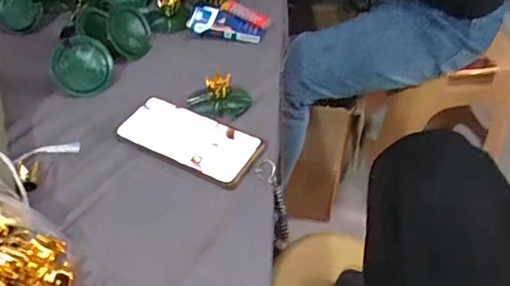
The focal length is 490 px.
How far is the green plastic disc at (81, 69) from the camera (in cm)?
64.8
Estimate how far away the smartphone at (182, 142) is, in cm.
56.3
